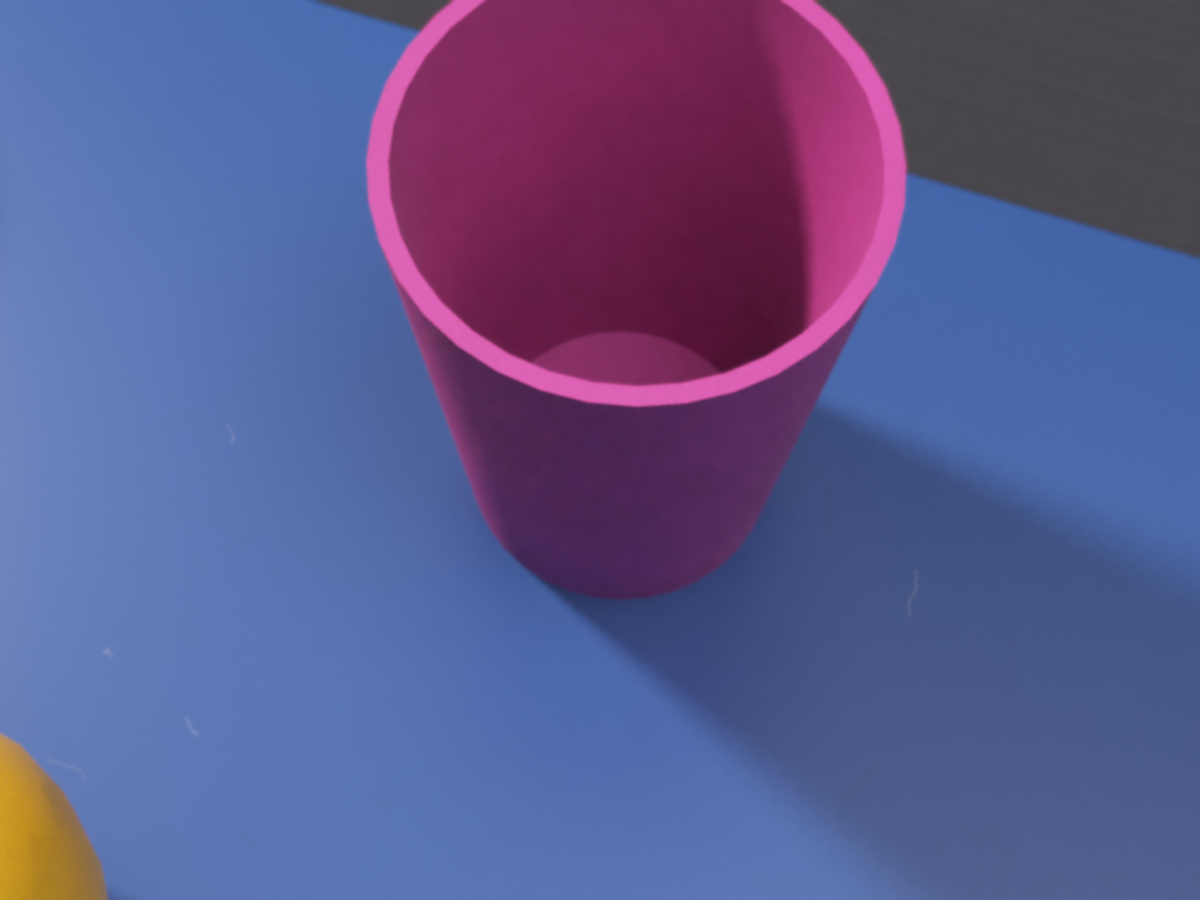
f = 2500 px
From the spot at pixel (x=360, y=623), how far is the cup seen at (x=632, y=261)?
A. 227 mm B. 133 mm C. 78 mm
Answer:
C
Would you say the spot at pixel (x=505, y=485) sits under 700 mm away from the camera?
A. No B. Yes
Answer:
B
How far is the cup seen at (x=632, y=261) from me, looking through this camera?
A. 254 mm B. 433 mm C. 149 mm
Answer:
B
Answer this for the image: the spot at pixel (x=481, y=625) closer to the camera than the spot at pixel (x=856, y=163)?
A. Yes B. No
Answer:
B
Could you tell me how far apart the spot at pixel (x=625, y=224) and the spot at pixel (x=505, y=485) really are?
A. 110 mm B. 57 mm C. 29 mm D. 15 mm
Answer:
B
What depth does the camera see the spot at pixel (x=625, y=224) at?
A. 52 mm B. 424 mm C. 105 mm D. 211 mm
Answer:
B
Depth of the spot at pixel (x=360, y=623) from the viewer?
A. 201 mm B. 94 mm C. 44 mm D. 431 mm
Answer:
D
